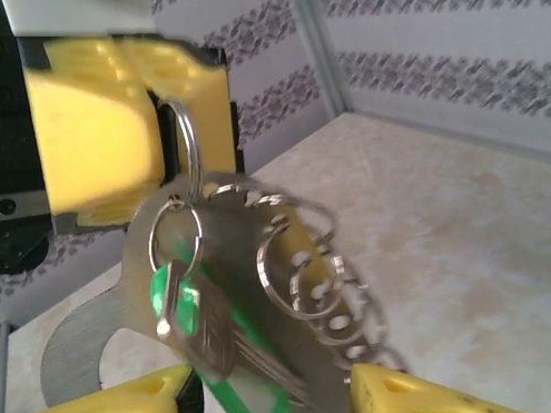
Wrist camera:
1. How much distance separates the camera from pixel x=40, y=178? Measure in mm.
Roughly 159 mm.
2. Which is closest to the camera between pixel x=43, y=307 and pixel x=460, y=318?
Pixel x=460, y=318.
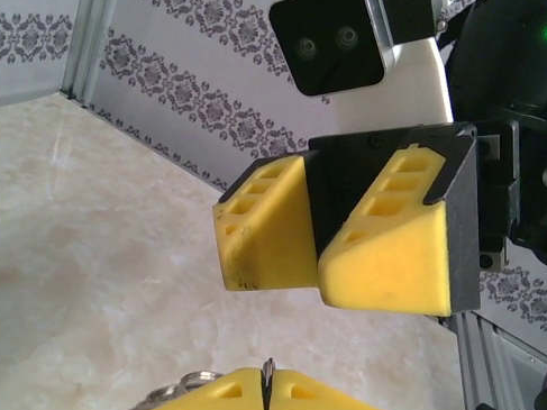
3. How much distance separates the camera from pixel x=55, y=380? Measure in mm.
Roughly 320 mm.
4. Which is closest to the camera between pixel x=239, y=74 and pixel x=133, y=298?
Pixel x=133, y=298.
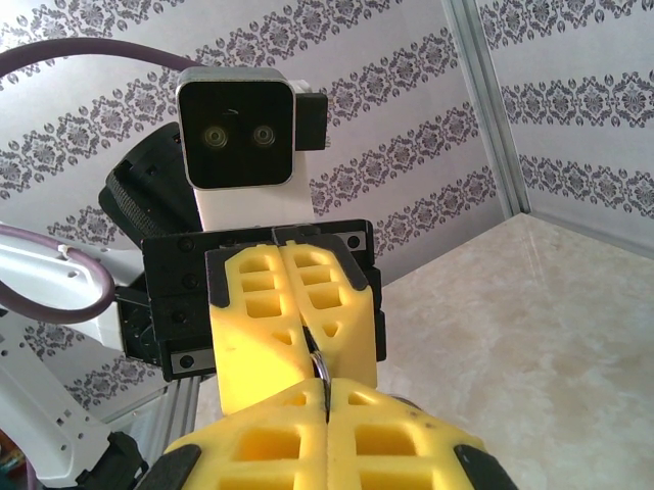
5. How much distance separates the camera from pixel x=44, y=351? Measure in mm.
Roughly 723 mm.
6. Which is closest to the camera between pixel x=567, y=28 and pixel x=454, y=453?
Pixel x=454, y=453.
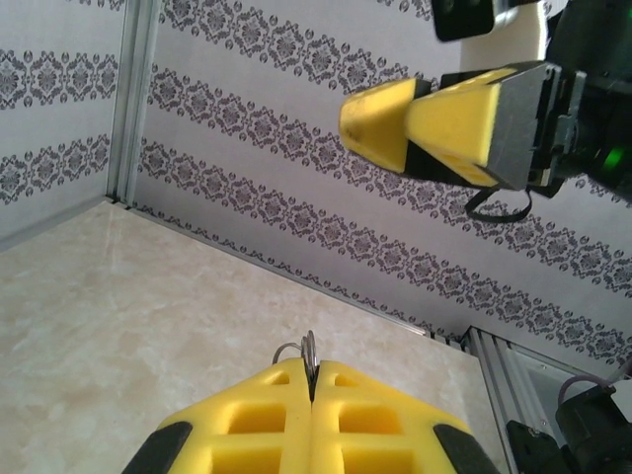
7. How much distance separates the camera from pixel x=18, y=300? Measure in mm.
Roughly 446 mm.
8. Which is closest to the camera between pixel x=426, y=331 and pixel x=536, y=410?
Pixel x=536, y=410.
